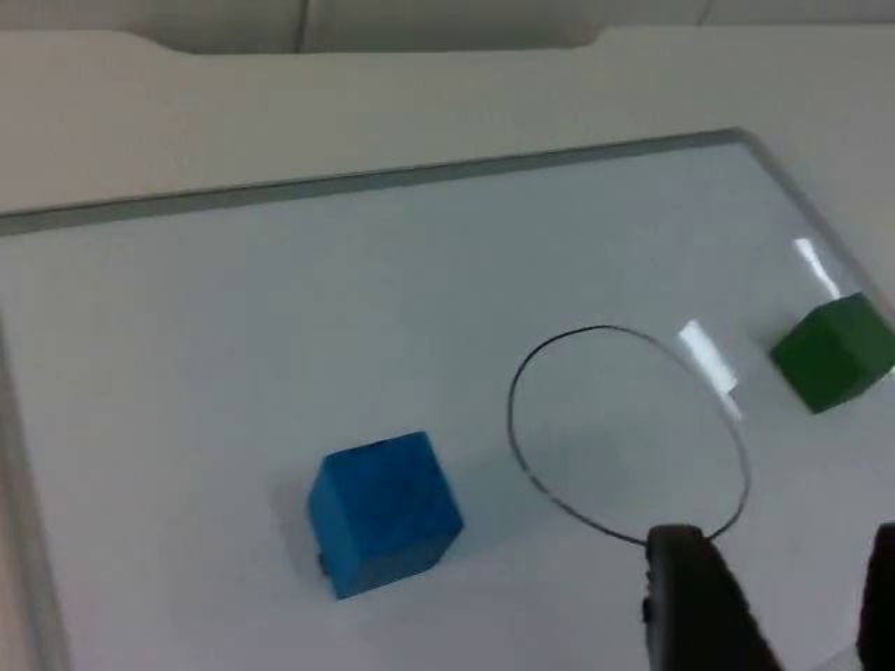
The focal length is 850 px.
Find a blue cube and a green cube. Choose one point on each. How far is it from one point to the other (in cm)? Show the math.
Blue cube: at (385, 510), depth: about 35.9 cm
Green cube: at (834, 351), depth: about 52.6 cm
Offset across the image: about 26.8 cm
Depth offset = 52.6 - 35.9 = 16.7 cm
Straight-line distance = sqrt(offset across the image^2 + depth offset^2) = sqrt(26.8^2 + 16.7^2) = 31.6 cm
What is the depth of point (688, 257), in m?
0.60
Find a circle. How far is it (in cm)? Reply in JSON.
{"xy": [627, 431], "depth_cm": 49.3}
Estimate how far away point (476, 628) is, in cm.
39.8
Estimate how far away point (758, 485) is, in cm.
50.0
